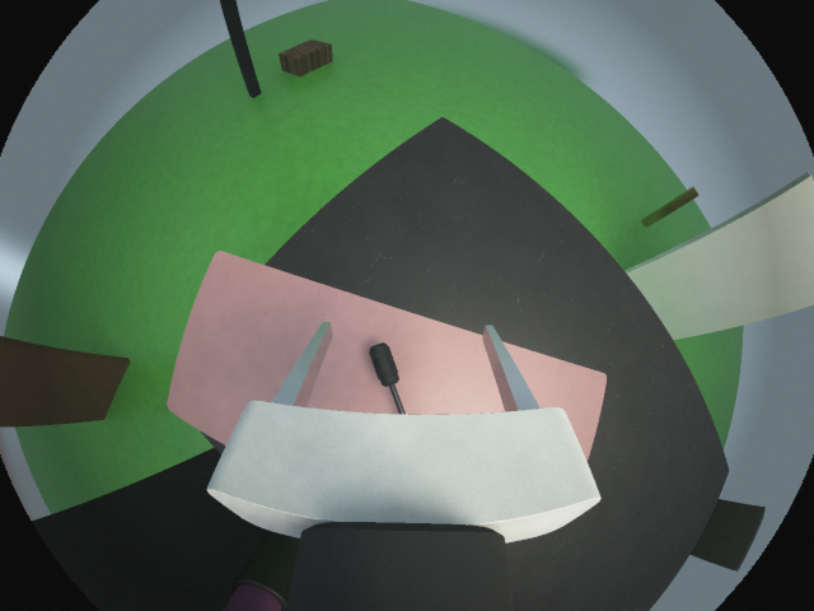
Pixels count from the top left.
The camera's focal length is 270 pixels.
Getting the fingertips onto the screwdriver requires moving 22 millimeters left, 89 millimeters down and 52 millimeters forward.
Point (321, 273) lies roughly 173 millimeters from the fingertips.
Centering the claw on point (499, 220) means moving it 129 millimeters right and 35 millimeters up.
The fingertips would come level with point (508, 203) after a forward move of 248 millimeters.
The side of the gripper that point (508, 203) is on is the right.
